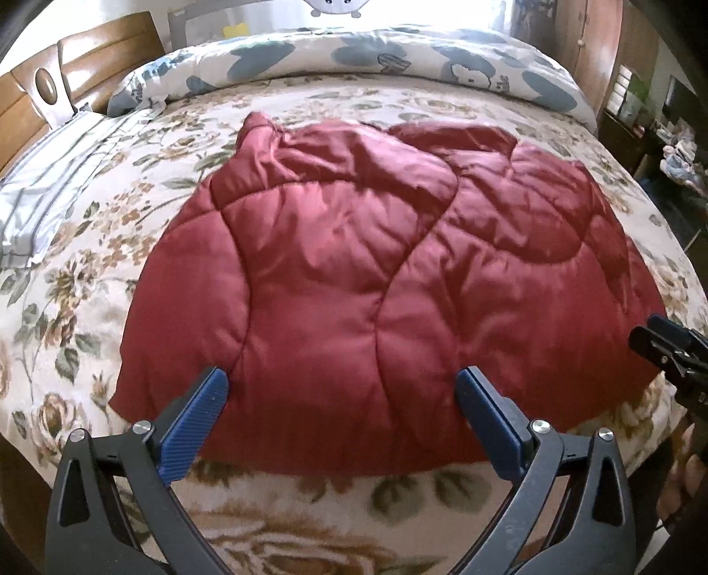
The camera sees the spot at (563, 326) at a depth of 10.7 cm.
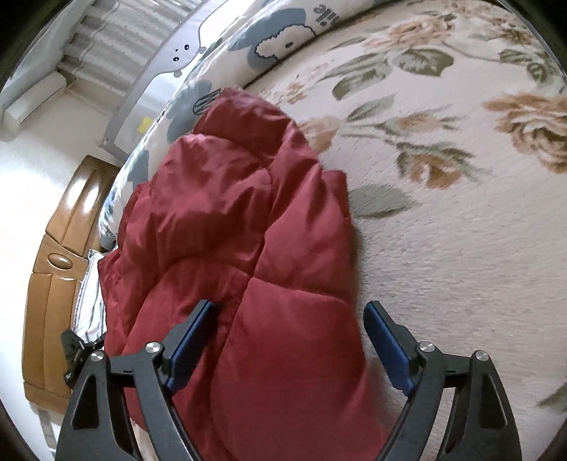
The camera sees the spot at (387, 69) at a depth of 19.8 cm.
